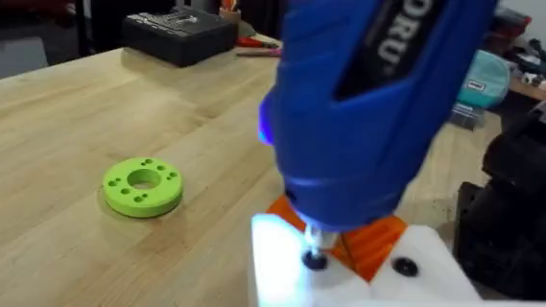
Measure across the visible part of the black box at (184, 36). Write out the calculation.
Actual span ≈ 23.7 cm
Endpoints: (125, 19), (228, 49)
Span in the image = √((228 - 125)² + (49 - 19)²) = 107 px
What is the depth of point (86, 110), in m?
0.53
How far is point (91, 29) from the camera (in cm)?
260.6
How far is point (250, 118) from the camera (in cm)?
60.1
